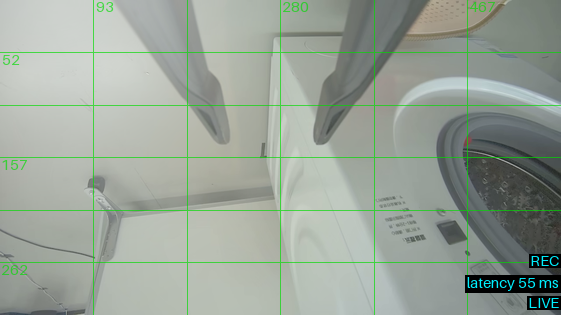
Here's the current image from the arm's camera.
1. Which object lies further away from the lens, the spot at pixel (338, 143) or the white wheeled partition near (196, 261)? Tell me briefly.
It would be the white wheeled partition near (196, 261).
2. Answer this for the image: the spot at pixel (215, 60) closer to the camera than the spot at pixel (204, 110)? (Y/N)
N.
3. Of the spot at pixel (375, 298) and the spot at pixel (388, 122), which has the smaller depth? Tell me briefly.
It looks like the spot at pixel (375, 298) is nearer.
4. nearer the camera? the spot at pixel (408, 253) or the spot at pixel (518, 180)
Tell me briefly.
The spot at pixel (408, 253).
